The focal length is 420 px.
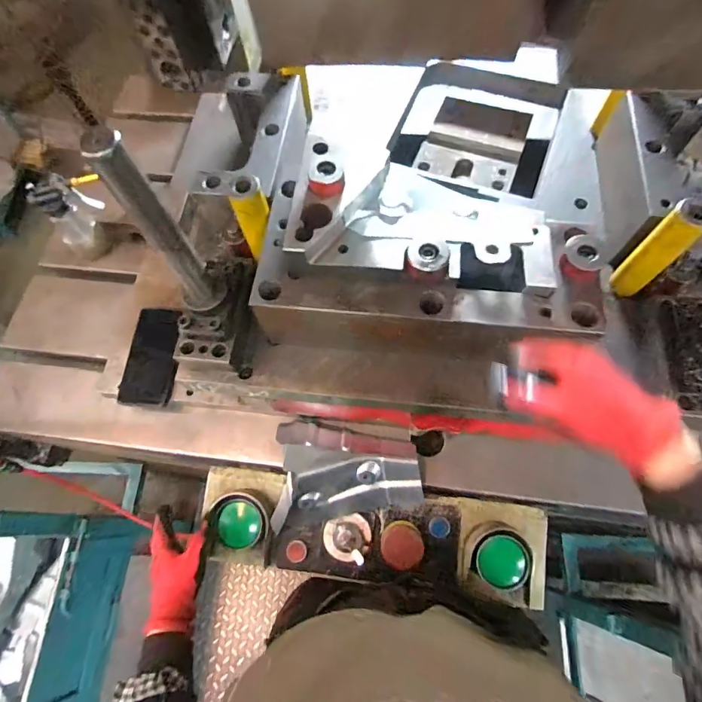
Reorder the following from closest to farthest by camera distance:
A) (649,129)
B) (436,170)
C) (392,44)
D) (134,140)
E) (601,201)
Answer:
1. (392,44)
2. (649,129)
3. (601,201)
4. (436,170)
5. (134,140)

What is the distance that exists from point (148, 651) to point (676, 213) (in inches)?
29.31

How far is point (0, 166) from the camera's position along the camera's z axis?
80.58 inches

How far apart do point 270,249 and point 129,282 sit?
421 mm

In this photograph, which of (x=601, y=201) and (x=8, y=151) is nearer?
(x=601, y=201)

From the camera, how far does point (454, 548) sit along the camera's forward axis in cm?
61.1

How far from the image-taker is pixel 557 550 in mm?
967

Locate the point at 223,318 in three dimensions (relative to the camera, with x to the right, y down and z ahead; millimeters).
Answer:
(-154, -40, 513)

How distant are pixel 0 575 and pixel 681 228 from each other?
1290 mm

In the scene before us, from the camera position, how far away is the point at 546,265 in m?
0.456

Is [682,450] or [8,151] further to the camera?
[8,151]

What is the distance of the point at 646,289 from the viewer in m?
0.534

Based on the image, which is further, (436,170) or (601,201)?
(436,170)

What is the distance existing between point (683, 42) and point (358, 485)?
0.539 meters

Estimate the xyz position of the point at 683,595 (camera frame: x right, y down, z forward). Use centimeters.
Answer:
(24.4, 17.9, 31.1)

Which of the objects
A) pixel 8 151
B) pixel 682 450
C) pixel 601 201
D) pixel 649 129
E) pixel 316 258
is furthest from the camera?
pixel 8 151

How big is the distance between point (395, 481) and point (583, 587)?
63.3 cm

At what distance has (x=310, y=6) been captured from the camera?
22.5 centimetres

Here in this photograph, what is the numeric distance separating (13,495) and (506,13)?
5.248 feet

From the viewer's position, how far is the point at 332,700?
0.259 meters

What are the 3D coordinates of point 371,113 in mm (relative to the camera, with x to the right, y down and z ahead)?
(36, -408, 728)

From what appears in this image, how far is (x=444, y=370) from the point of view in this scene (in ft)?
1.634

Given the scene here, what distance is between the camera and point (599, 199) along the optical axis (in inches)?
24.43
